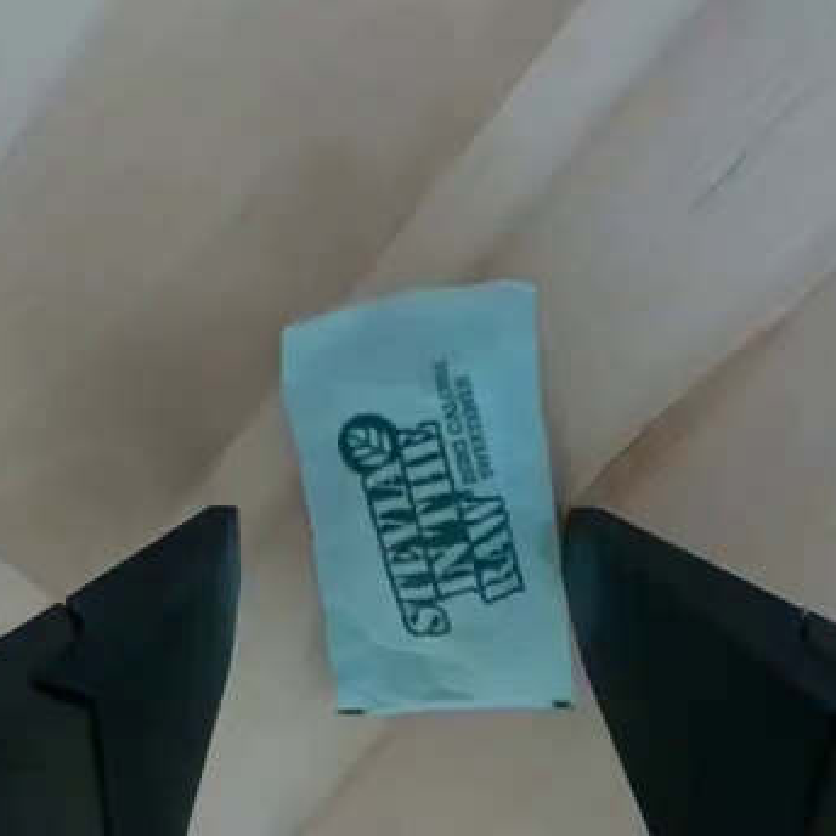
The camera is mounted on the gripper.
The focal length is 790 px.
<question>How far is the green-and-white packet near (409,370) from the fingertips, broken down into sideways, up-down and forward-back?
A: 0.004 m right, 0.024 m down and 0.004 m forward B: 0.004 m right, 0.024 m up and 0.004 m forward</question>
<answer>B</answer>
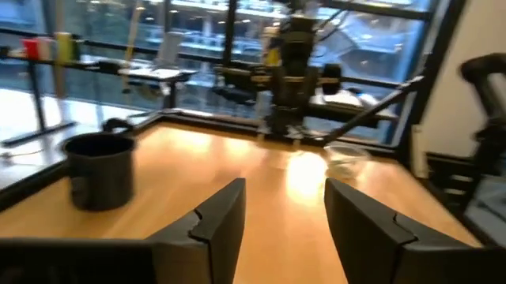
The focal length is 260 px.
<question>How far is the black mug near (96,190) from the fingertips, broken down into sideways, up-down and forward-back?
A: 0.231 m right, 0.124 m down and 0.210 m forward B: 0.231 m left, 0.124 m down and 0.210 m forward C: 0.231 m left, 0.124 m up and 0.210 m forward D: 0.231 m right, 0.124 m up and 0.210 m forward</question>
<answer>B</answer>
